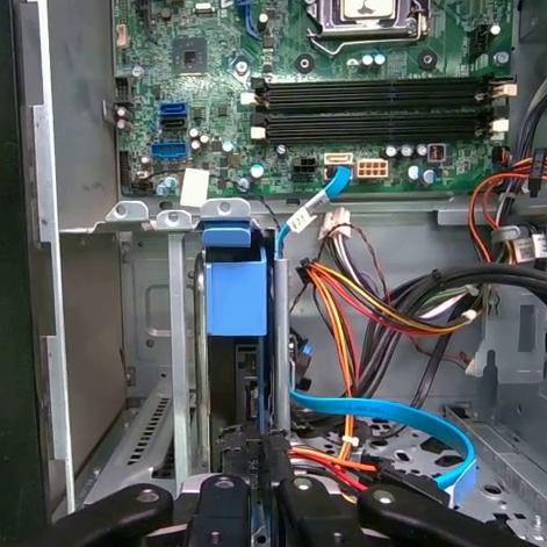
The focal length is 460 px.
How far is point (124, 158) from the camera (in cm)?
29.8
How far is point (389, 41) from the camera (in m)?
0.281
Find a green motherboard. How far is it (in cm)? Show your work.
Position in the image: (265, 88)
Endpoints: (117, 92), (513, 92)
Size in pixels = 513 - 117 = 396 px
Actual size ~ 23.8 cm
Distance from the camera = focal length * actual size / size in pixels = 460 * 23.8 / 396 = 27.6 cm
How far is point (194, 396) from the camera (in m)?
0.171
